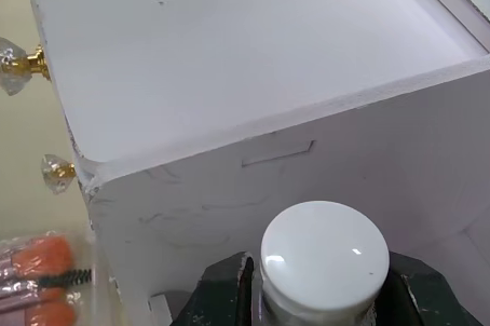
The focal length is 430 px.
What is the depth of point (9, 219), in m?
0.20
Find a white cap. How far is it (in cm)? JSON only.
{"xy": [325, 253], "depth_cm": 7.7}
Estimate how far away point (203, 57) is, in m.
0.10
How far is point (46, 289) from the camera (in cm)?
18.2
